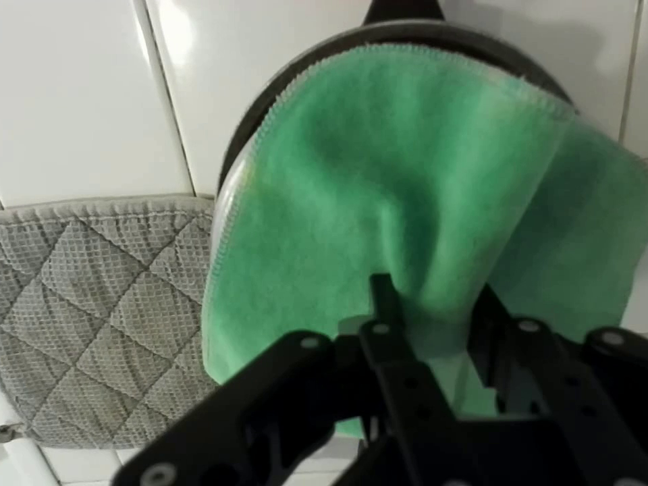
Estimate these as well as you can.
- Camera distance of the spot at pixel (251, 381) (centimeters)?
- About 10.5 centimeters from the camera.
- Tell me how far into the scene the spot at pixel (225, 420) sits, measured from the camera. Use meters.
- 0.093 meters from the camera.
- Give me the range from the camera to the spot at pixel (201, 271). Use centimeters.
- The camera is 28.2 centimeters from the spot at pixel (201, 271).
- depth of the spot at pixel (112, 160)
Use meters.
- Somewhere near 0.266 meters.
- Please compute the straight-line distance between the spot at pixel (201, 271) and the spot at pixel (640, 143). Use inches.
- 9.4 inches
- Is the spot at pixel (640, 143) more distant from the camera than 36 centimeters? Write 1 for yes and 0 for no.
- 0
